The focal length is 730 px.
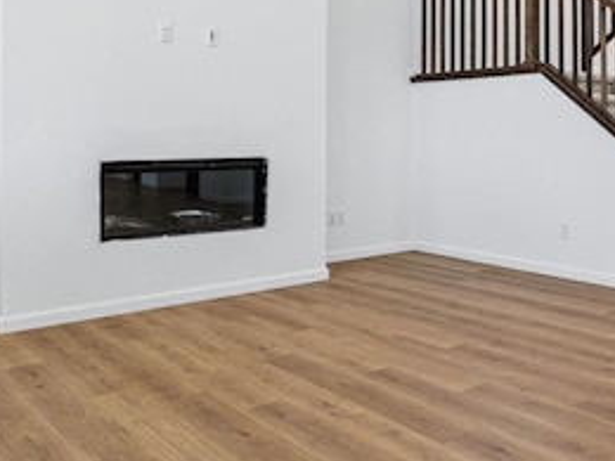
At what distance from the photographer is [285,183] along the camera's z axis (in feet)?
15.9

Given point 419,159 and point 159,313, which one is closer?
point 159,313

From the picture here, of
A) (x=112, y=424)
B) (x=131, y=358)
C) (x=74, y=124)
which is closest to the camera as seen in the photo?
(x=112, y=424)

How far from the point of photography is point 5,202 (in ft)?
13.1

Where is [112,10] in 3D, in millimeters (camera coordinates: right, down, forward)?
(-1069, -1236, 4142)

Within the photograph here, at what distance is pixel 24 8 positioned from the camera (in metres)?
3.90

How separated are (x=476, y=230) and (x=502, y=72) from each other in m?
1.23

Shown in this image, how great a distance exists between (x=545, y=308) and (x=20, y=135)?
296cm

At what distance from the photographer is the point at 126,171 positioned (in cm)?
423

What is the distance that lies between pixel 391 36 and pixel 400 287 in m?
2.28

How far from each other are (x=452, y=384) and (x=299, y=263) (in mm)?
2144

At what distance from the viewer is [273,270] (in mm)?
4856

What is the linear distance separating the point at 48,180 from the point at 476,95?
121 inches

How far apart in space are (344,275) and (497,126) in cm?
157

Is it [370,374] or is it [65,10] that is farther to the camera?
[65,10]

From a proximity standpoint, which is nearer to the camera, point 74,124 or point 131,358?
point 131,358

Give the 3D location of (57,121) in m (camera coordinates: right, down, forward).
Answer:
(-1.30, -0.60, 4.06)

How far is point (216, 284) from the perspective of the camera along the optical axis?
183 inches

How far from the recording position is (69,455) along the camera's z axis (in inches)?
97.9

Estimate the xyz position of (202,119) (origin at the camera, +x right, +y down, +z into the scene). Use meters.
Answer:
(-0.62, -0.69, 4.50)

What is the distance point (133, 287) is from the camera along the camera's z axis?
438cm

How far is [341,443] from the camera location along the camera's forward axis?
2.46 metres

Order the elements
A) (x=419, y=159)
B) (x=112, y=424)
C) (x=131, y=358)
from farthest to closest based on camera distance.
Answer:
(x=419, y=159), (x=131, y=358), (x=112, y=424)
